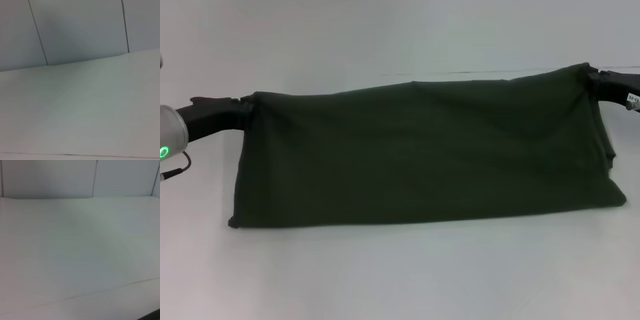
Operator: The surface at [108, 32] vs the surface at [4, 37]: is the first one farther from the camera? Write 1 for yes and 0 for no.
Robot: 0
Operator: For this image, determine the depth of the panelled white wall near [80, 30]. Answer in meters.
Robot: around 0.869 m
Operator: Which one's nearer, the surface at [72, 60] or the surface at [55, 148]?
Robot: the surface at [55, 148]
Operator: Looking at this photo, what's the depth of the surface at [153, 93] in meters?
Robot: around 0.523 m
